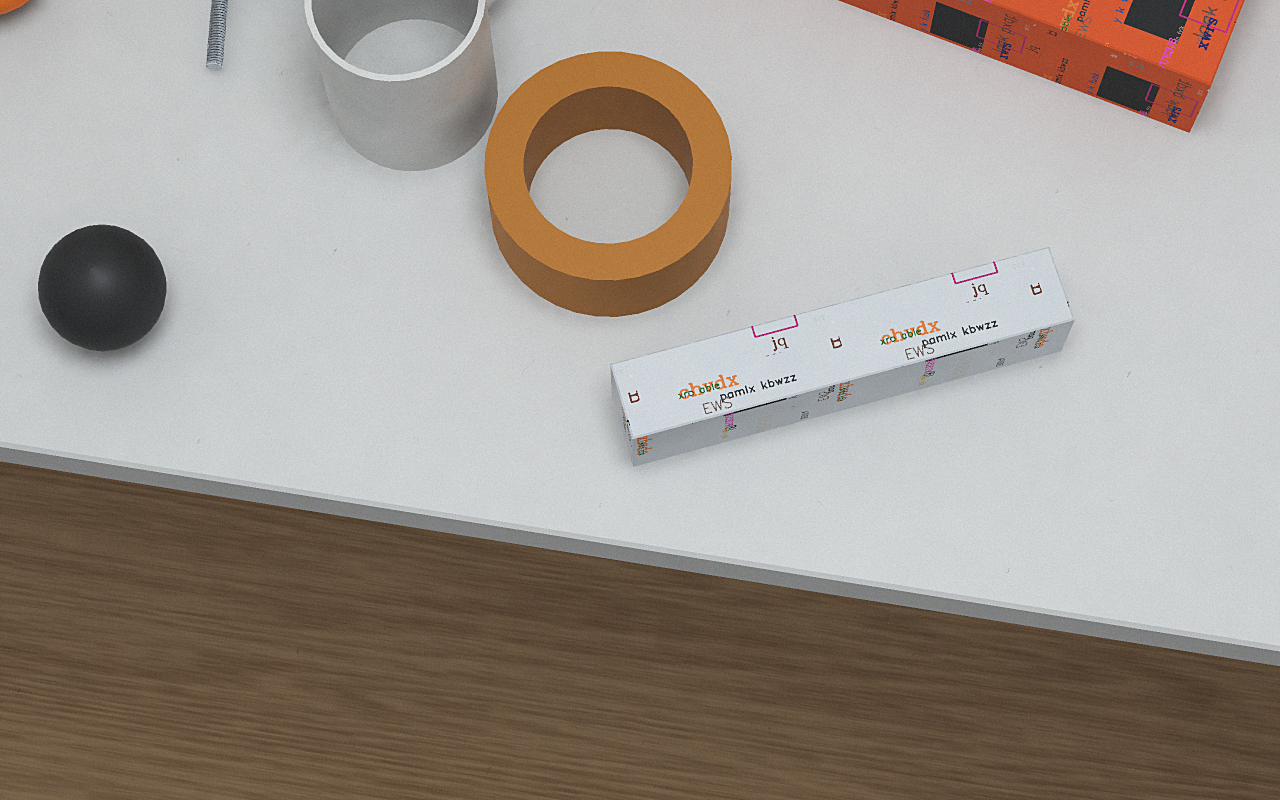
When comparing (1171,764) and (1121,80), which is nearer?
(1121,80)

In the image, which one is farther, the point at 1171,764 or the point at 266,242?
the point at 1171,764

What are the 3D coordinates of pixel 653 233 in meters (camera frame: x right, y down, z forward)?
(0.006, -0.074, 1.229)

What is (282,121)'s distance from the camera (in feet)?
4.261

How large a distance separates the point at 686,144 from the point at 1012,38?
0.162 metres

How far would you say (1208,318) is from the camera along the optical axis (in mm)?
1266

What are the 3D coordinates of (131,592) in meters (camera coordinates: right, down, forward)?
(-0.360, 0.136, 1.963)

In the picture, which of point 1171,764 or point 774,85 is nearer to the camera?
point 774,85

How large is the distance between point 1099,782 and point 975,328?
778 mm

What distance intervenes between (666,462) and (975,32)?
0.818 feet

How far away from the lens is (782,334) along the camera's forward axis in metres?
1.218

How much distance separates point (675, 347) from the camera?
1217 mm

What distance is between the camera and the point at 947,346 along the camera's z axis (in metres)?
1.216

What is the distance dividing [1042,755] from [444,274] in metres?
0.807

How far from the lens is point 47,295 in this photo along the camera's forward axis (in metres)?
1.224

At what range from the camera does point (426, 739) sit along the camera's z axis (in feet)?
6.331

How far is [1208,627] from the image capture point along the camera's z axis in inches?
48.10
